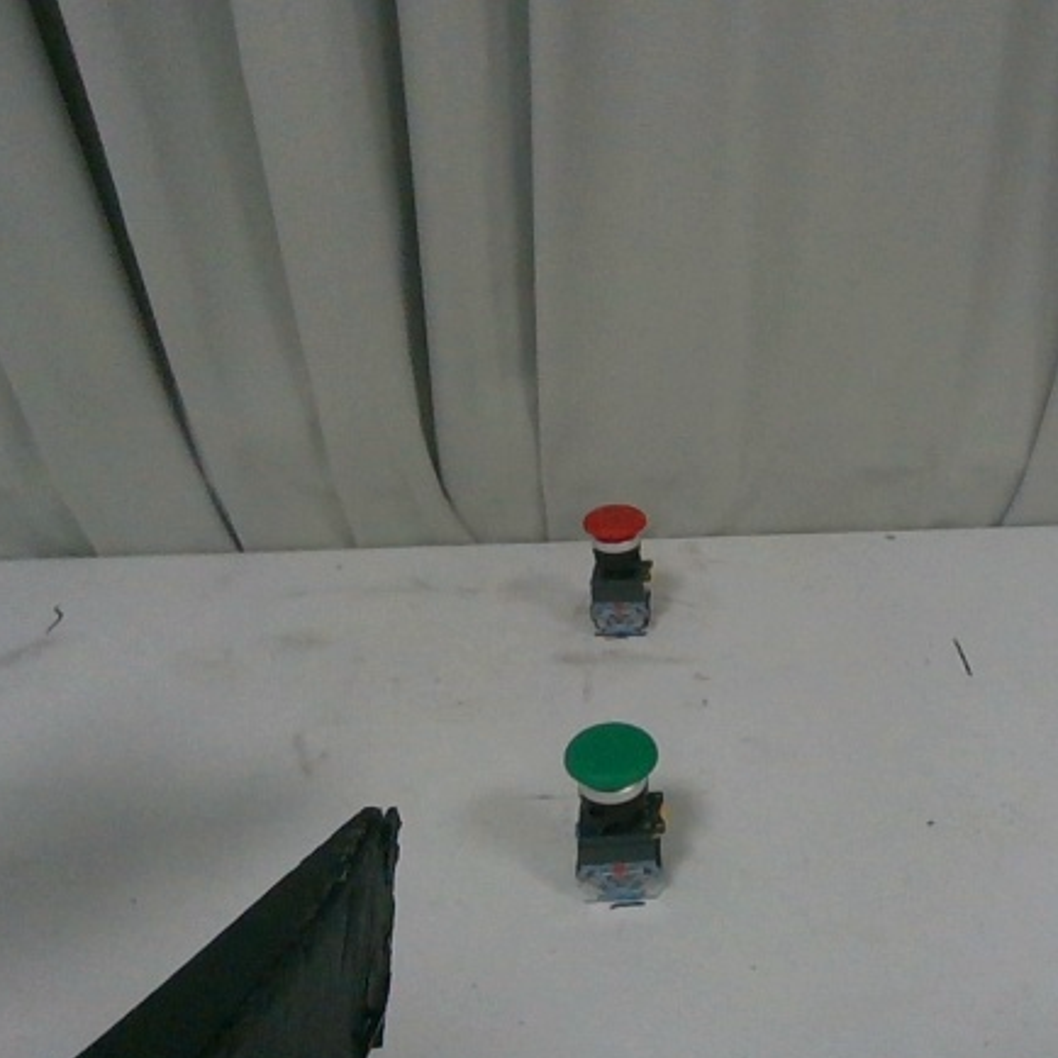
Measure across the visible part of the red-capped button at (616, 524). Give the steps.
Actual span ≈ 3.6 cm
Edge pixels: (583, 524), (644, 524)
Span in pixels = 644 - 583 = 61 px
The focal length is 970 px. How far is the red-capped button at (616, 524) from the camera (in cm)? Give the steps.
Depth = focal length × actual span / span in pixels = 970 × 3.6 / 61 = 57.2 cm
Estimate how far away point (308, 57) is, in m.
0.51
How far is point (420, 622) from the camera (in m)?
0.62
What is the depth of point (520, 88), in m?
0.54
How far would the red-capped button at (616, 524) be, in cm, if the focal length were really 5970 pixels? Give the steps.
Depth = focal length × actual span / span in pixels = 5970 × 3.6 / 61 = 352.3 cm
